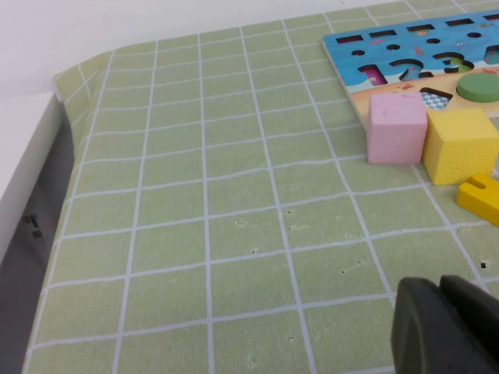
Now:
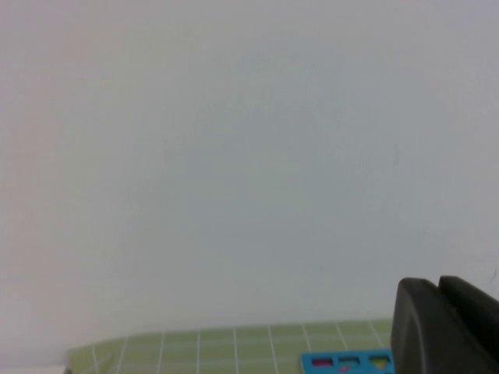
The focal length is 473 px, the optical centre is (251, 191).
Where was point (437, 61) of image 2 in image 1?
out of view
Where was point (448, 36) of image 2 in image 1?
out of view
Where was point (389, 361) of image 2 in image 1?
[432, 28]
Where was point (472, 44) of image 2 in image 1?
out of view
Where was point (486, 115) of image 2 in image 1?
out of view
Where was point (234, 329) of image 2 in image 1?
[240, 28]
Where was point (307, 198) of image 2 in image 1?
out of view
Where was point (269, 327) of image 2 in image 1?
[282, 21]
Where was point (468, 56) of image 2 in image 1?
out of view
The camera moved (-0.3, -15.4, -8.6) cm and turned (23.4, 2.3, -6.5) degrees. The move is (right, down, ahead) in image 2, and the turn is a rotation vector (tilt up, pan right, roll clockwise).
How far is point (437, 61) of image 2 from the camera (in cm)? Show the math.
In image 1: out of view, so can't triangulate
Depth: about 58.0 cm
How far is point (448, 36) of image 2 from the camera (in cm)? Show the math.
In image 1: out of view, so can't triangulate
Depth: about 57.1 cm
